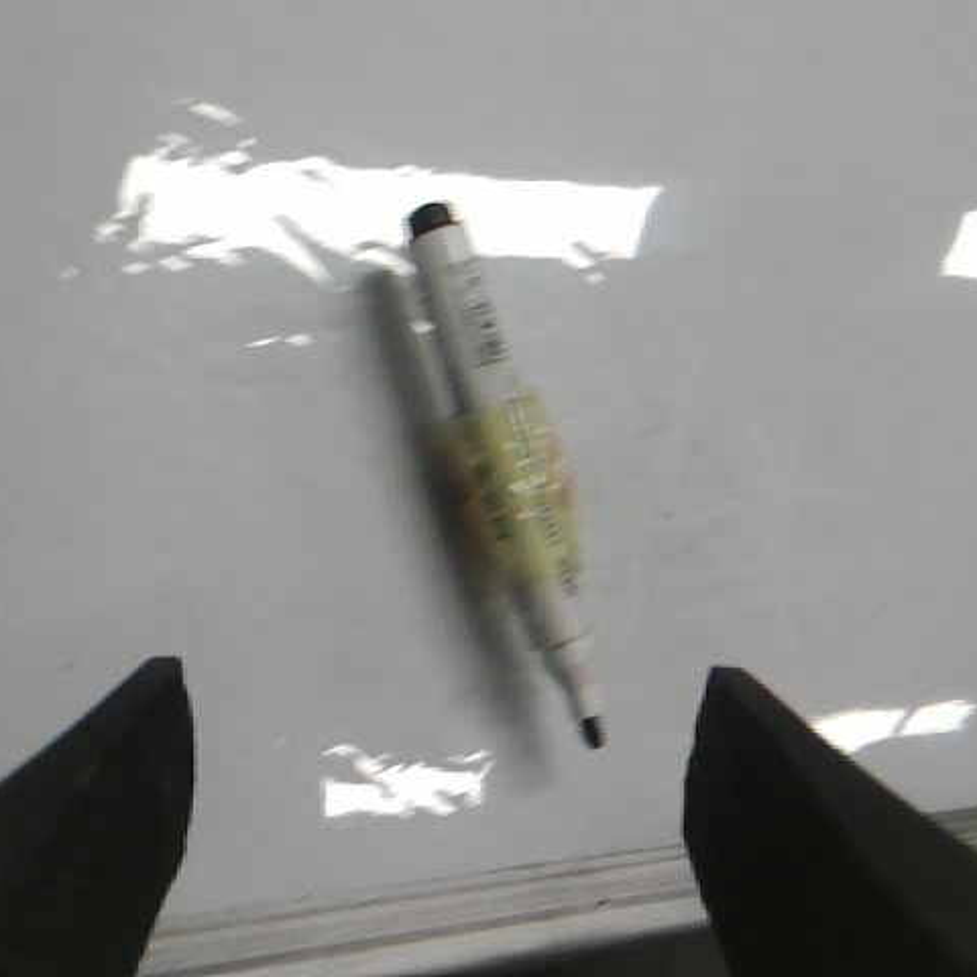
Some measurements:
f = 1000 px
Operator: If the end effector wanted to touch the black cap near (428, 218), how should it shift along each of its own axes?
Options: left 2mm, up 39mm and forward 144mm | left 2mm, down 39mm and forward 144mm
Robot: left 2mm, up 39mm and forward 144mm
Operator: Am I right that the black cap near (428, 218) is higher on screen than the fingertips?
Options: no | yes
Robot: yes
